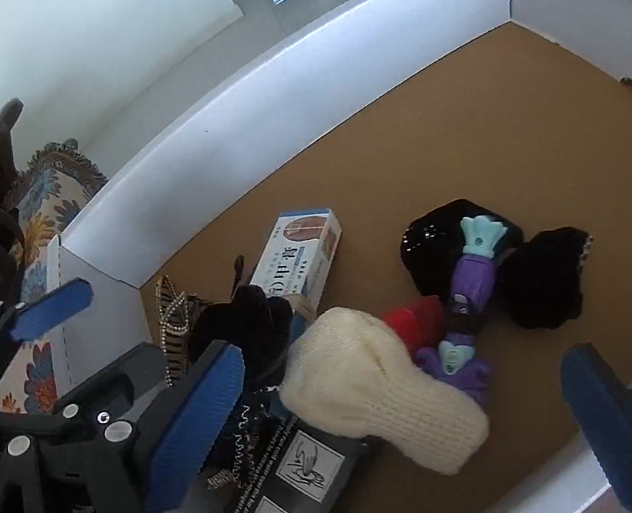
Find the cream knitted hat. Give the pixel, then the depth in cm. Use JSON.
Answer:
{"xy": [386, 396], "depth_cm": 15.6}

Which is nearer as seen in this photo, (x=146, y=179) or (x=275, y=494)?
(x=275, y=494)

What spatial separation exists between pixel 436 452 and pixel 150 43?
187.0cm

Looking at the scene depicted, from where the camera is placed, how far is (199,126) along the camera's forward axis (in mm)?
249

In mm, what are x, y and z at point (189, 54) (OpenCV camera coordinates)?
(-627, -903, 1643)

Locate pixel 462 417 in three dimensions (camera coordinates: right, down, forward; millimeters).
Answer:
(58, 68, 151)

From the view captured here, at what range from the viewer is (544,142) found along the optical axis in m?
0.229

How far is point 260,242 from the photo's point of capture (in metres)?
0.289

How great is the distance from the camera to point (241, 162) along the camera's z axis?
0.938ft

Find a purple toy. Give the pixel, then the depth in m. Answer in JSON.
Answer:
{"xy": [475, 287], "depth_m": 0.179}

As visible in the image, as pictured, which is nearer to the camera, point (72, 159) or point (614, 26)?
point (614, 26)

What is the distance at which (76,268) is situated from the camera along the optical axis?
0.835 feet

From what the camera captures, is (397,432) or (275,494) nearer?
(397,432)

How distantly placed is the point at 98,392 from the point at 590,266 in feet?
0.784

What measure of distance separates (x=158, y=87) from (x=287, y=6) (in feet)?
2.242

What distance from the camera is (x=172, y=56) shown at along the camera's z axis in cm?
160.7

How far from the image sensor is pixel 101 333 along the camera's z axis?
0.238 m

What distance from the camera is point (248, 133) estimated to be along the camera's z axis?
27.1 centimetres

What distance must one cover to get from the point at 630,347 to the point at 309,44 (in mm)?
267
